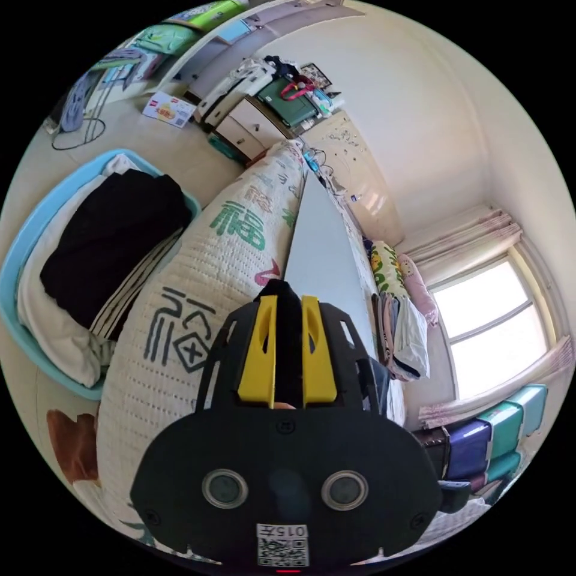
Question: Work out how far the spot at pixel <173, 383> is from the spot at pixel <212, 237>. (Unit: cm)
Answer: 15.6 centimetres

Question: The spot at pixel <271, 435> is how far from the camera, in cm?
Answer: 4.2 centimetres

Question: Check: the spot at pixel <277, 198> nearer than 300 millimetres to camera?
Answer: nope

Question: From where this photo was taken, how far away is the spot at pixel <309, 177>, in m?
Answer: 0.744 metres

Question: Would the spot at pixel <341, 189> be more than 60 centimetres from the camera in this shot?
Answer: yep

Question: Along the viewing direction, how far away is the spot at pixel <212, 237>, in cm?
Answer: 17.8 centimetres

